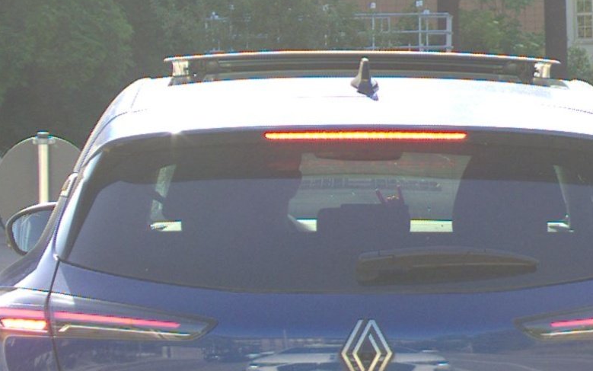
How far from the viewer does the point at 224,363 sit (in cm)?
488

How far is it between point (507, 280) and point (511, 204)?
0.17m

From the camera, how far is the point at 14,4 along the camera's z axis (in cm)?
6184

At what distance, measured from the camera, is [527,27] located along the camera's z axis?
67236 mm

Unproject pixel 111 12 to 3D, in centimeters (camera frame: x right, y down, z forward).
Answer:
(-384, -356, 5443)

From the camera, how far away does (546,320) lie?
16.1ft

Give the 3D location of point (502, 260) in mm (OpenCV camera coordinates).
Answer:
(386, 142, 4893)

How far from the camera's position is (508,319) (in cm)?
496

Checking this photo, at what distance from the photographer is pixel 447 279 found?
16.2 ft

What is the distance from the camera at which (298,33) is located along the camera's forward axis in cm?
4110

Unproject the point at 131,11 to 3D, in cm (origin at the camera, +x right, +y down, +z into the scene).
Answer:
(-344, -361, 5461)

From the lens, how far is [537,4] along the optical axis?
6613cm

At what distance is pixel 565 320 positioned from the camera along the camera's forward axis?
4.89 m
